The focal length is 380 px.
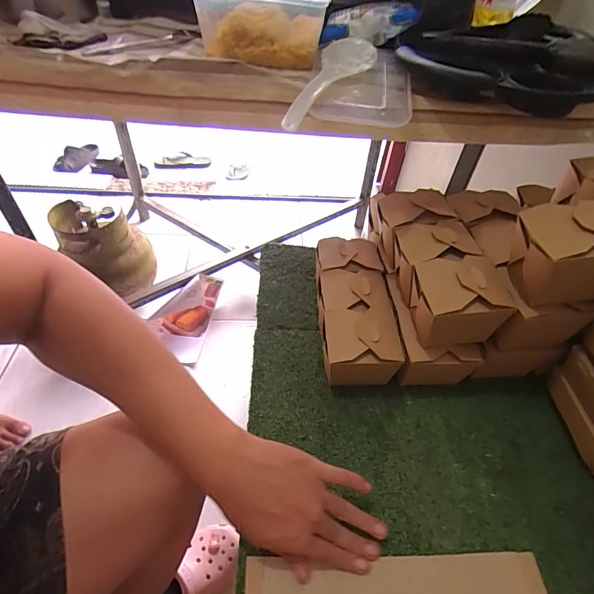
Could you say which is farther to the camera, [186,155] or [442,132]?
[186,155]

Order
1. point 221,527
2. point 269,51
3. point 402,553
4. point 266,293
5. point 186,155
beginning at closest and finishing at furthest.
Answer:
point 402,553 < point 269,51 < point 266,293 < point 221,527 < point 186,155

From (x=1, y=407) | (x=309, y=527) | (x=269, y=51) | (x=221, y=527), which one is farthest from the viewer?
(x=1, y=407)

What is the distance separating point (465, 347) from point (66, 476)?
47.8 cm

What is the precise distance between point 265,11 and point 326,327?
394 mm

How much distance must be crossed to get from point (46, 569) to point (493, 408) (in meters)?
0.548

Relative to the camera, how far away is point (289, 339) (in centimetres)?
59.8

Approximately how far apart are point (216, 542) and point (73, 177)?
1.739 m

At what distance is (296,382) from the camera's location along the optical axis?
549 mm

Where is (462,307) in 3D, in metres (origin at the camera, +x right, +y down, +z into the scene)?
(0.186, 0.012, 0.429)

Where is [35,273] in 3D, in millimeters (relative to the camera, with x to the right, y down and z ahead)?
(-236, -21, 344)

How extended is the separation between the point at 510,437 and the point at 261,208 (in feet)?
4.568

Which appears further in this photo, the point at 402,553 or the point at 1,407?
the point at 1,407

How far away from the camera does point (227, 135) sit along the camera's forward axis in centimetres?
172.7

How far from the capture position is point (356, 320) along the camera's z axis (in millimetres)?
517

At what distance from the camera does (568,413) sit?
509mm

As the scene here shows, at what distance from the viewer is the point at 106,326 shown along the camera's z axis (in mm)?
361

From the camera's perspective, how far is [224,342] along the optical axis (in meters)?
1.174

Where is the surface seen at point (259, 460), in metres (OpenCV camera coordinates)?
(-0.034, 0.150, 0.349)

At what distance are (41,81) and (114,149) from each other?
1.655 metres

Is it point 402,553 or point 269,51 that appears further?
point 269,51

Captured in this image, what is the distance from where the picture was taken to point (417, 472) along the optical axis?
0.477 m

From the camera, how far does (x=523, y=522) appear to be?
17.44 inches
